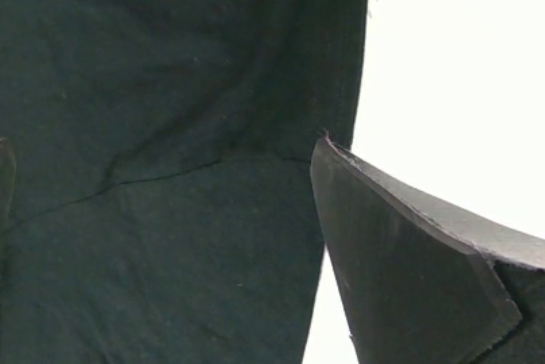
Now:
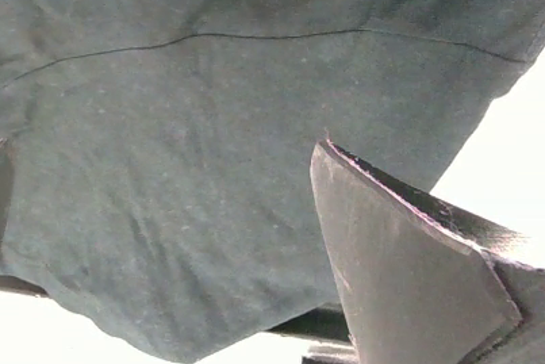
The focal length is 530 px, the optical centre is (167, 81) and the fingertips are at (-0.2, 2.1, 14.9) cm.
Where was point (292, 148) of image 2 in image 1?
[206, 264]
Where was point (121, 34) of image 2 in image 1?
[61, 193]
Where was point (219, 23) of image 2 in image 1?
[127, 173]
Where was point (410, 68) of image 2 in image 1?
[262, 182]
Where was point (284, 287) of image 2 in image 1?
out of view
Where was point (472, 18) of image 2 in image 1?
[288, 138]
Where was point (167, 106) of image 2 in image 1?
[106, 246]
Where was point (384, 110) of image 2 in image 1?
[259, 219]
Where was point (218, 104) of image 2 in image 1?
[143, 237]
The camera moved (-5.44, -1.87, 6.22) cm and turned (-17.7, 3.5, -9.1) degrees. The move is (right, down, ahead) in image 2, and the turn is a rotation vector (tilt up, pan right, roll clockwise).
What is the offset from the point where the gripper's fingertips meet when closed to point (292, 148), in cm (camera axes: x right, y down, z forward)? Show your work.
Same point in image 1: (206, 264)
Lens distortion: small
Without the rotation = (206, 264) rotated by (17.7, -3.5, 9.1) degrees = (157, 95)
Shift in x = 157 - 292 = -135 px
Pixels from centre = 157 - 167 = -10 px
Depth = (focal length × move right - pixels from centre × move ahead) / shift = (530 × (-5.44) - (-10) × 6.22) / (-135) = (-2883.2 - (-62.2)) / (-135) = -2821 / (-135) = 20.9 cm
Right of the camera = (x - centre x) × depth / focal length = (292 - 167) × 20.9 / 530 = 4.9 cm
Down from the camera = (y - centre y) × depth / focal length = (148 - 81) × 20.9 / 530 = 2.6 cm
Offset = (right, down, depth) - fingertips = (4.9, 2.6, 20.9) - (-0.2, 2.1, 14.9) = (5.1, 0.5, 6.0) cm
If I closed now, would that point be between the fingertips? no
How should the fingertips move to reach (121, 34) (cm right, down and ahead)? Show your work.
Same point in image 1: (61, 193)
Lens distortion: small
Without the rotation = (61, 193) rotated by (17.7, -3.5, 9.1) degrees = (25, 8)
Shift in x = 25 - 121 = -96 px
Pixels from centre = 25 - 167 = -142 px
Depth = (focal length × move right - pixels from centre × move ahead) / shift = (530 × (-5.44) - (-142) × 6.22) / (-96) = (-2883.2 - (-883.24)) / (-96) = -1999.96 / (-96) = 20.8 cm
Right of the camera = (x - centre x) × depth / focal length = (121 - 167) × 20.8 / 530 = -1.8 cm
Down from the camera = (y - centre y) × depth / focal length = (34 - 81) × 20.8 / 530 = -1.8 cm
Offset = (right, down, depth) - fingertips = (-1.8, -1.8, 20.8) - (-0.2, 2.1, 14.9) = (-1.6, -3.9, 5.9) cm
If I closed now, would that point be between the fingertips? no
